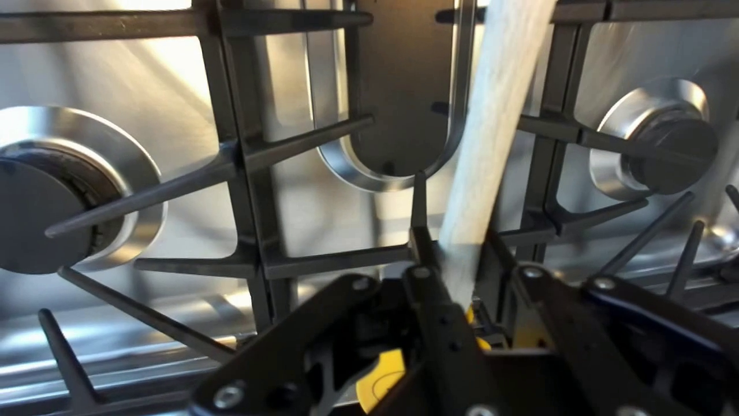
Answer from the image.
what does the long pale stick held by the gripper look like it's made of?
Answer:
looks like wood
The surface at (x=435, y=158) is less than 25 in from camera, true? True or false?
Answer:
true
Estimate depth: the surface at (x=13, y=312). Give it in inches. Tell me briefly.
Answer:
13 in, roughly.
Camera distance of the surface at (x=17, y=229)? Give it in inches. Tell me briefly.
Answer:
Estimated at 10 in.
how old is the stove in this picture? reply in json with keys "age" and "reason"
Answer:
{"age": null, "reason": "can't tell the stove's age from a photo"}
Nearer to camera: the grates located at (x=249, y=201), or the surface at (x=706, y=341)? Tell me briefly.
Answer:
The nearer one is the surface at (x=706, y=341).
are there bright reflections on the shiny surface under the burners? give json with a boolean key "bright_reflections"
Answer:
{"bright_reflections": true}
